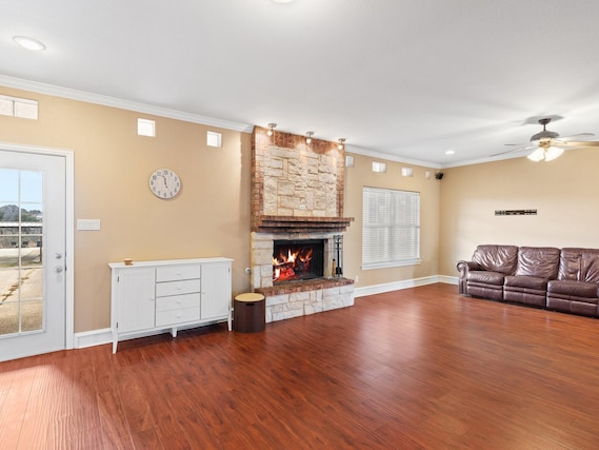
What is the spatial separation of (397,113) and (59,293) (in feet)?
15.4

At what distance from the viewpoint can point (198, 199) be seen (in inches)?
171

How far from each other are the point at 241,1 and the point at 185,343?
351 cm

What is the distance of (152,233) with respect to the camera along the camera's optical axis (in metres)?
3.97

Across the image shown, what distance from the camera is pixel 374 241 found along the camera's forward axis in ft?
21.3

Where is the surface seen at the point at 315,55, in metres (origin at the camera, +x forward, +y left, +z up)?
(2.76, -0.14, 1.51)

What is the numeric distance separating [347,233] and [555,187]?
416 cm

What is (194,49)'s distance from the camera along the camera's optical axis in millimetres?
2656

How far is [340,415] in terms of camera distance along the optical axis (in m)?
2.32

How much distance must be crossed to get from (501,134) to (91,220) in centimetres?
618

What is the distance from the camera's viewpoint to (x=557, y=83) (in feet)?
10.9

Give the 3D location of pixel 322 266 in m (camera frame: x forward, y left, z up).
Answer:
(5.75, -0.42, -0.76)

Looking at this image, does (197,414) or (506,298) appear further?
(506,298)

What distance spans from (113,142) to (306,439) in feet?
12.3

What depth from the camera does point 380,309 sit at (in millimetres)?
5338

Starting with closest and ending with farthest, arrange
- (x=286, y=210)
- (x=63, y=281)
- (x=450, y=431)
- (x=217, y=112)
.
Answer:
(x=450, y=431)
(x=63, y=281)
(x=217, y=112)
(x=286, y=210)

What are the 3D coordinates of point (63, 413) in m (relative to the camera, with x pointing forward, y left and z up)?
(2.29, 1.78, -1.42)

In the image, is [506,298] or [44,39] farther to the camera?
[506,298]

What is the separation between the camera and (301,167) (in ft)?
17.1

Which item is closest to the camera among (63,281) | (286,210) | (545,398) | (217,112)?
(545,398)

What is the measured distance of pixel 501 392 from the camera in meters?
2.69

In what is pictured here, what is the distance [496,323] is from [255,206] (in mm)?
3984

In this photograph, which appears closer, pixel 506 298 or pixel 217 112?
pixel 217 112
